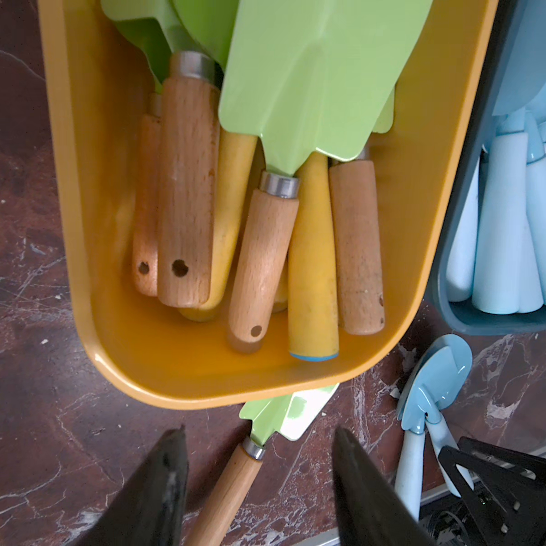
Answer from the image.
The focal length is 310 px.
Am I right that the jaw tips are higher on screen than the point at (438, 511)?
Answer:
Yes.
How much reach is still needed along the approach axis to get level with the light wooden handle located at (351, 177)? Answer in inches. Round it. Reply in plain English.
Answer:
The light wooden handle located at (351, 177) lies ahead of the gripper tips, along the gripper axis, by 3 inches.
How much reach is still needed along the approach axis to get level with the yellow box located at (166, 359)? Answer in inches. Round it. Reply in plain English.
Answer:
The yellow box located at (166, 359) lies ahead of the gripper tips, along the gripper axis, by 2 inches.
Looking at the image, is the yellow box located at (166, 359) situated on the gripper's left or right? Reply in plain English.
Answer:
To center on the yellow box located at (166, 359), the arm must translate left.
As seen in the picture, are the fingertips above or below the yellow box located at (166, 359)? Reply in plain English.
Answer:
The fingertips appear below the yellow box located at (166, 359) in the picture.
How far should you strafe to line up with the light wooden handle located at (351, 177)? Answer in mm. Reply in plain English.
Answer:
With respect to the gripper tips, the lateral displacement of the light wooden handle located at (351, 177) is 45 millimetres to the right.
